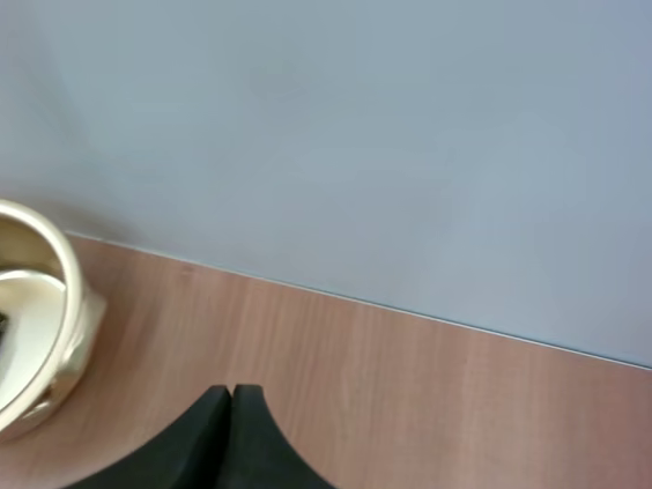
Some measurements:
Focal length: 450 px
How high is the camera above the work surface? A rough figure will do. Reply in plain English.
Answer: The lens's height over the work surface is 312 millimeters.
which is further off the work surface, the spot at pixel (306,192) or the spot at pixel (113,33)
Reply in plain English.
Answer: Of the spot at pixel (306,192) and the spot at pixel (113,33), the spot at pixel (113,33) is higher.
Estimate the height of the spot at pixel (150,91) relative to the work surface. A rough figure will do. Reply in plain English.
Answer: Measured up from the work surface, the spot at pixel (150,91) is at 171 millimeters.
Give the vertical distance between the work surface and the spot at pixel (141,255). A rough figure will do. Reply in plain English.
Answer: The spot at pixel (141,255) is 0 millimeters above the work surface.
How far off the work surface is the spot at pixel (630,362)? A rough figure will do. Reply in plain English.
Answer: Measured up from the work surface, the spot at pixel (630,362) is at 0 millimeters.
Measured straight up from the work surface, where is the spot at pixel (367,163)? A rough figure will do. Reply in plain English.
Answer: Measured up from the work surface, the spot at pixel (367,163) is at 151 millimeters.
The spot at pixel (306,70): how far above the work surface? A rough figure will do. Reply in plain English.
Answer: Relative to the work surface, the height of the spot at pixel (306,70) is 195 millimeters.
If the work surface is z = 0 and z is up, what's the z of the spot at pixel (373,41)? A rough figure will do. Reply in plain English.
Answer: Relative to the work surface, the height of the spot at pixel (373,41) is 211 millimeters.
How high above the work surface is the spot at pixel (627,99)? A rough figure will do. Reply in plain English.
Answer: Relative to the work surface, the height of the spot at pixel (627,99) is 206 millimeters.
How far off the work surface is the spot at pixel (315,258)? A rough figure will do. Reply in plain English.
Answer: The spot at pixel (315,258) is 51 millimeters above the work surface.
